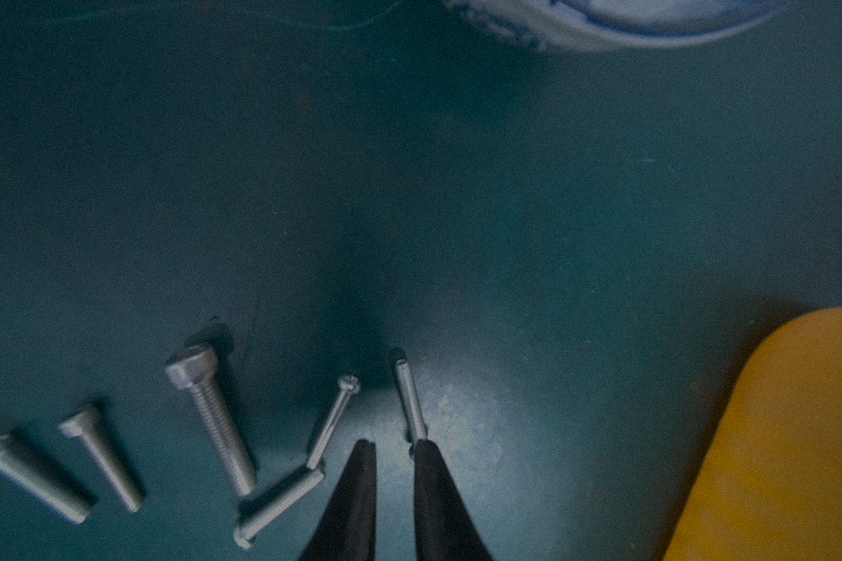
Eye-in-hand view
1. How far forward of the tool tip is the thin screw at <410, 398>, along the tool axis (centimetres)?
Approximately 2.0 cm.
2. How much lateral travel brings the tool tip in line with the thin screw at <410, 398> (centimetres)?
Roughly 0.4 cm to the right.
